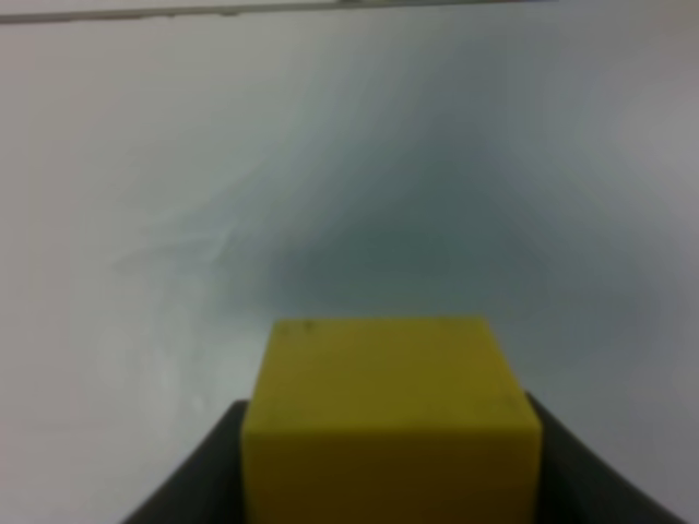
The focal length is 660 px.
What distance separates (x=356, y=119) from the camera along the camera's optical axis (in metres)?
0.23

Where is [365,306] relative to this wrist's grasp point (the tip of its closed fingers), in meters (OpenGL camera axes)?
(0.002, 0.014, -0.116)

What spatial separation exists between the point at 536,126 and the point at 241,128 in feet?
0.33

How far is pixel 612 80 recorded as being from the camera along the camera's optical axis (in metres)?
0.22

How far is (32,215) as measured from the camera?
234 millimetres

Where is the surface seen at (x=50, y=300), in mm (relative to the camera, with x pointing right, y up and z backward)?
(-106, -13, -237)

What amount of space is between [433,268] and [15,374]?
0.501 ft

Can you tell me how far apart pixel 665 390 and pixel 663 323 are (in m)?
0.02

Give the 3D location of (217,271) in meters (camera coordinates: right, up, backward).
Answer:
(-0.048, -0.003, -0.236)

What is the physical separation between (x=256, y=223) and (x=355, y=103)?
0.177 ft

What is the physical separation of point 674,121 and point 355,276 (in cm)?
11.9

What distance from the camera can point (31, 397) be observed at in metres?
0.24

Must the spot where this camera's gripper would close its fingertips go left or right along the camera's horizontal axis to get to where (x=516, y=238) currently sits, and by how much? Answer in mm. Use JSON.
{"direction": "right", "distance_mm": 54}

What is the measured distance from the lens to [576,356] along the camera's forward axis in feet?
0.76

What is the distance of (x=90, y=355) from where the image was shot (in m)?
0.24

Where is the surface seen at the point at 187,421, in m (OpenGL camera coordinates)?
(-0.059, -0.057, -0.240)

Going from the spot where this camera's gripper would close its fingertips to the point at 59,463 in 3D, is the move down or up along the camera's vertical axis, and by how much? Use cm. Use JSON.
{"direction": "down", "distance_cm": 4.2}

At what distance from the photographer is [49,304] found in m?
0.24

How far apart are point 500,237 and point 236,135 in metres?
0.10

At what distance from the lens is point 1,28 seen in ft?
0.76

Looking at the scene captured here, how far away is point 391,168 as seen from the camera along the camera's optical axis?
22.9 cm

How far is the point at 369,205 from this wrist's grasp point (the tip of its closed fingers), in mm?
122
